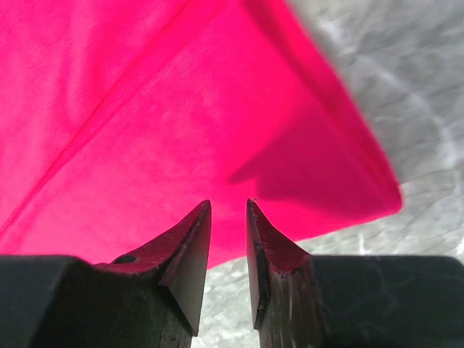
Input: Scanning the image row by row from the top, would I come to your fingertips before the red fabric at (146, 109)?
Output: no
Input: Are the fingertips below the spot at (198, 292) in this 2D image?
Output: no
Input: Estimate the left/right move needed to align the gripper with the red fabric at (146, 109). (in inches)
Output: 1.7 inches left
